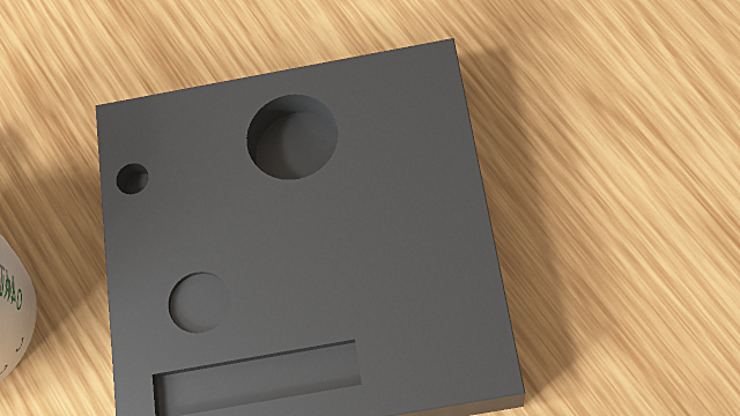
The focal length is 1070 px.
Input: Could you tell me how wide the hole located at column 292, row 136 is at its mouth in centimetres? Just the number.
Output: 4
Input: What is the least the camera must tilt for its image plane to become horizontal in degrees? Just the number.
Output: 20
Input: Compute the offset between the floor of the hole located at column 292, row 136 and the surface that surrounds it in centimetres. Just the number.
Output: 2
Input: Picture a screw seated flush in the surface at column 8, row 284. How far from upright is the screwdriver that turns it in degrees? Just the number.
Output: 85
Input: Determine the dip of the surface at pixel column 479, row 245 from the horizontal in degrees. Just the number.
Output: 0
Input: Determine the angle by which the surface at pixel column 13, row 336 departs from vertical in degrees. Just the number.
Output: 8
